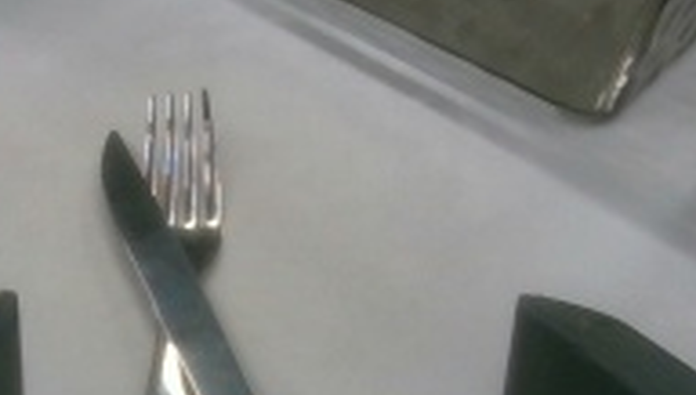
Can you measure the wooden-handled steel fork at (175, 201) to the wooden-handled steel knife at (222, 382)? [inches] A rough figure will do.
3
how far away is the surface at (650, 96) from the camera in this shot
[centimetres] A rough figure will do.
28
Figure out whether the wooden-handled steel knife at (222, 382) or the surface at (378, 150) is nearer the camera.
wooden-handled steel knife at (222, 382)
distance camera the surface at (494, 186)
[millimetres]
246
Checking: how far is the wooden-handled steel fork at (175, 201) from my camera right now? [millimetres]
232
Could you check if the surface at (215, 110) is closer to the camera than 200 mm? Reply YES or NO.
NO
